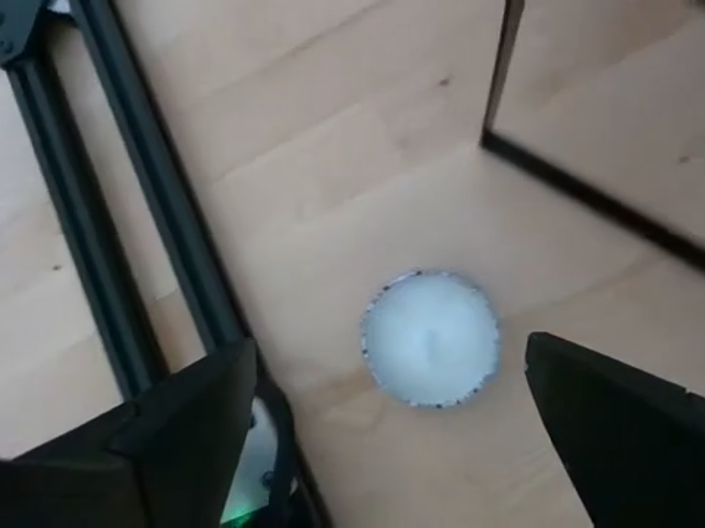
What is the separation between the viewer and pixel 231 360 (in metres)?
0.091

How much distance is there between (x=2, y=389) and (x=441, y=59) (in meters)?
0.313

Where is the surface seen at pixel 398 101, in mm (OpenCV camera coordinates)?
(24, -83, 245)

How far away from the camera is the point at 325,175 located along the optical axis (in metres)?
0.252

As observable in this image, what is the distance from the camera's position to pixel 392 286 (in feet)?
0.686

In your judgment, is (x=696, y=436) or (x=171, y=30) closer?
(x=696, y=436)

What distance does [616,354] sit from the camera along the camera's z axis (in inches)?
8.45

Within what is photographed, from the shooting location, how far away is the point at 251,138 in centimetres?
26.3

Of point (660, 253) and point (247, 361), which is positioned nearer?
point (247, 361)

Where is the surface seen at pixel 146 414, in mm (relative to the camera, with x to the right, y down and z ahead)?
(-30, 22, 68)

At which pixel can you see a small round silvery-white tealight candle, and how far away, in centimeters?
[428, 338], 20.3 centimeters

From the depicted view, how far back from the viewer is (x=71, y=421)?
0.264 metres

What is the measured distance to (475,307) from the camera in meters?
0.198

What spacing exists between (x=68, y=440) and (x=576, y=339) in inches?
8.32

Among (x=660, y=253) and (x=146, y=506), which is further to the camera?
(x=660, y=253)

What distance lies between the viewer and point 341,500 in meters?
0.236

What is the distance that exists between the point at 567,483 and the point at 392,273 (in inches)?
4.92

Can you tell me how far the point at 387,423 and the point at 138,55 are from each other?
0.834 feet
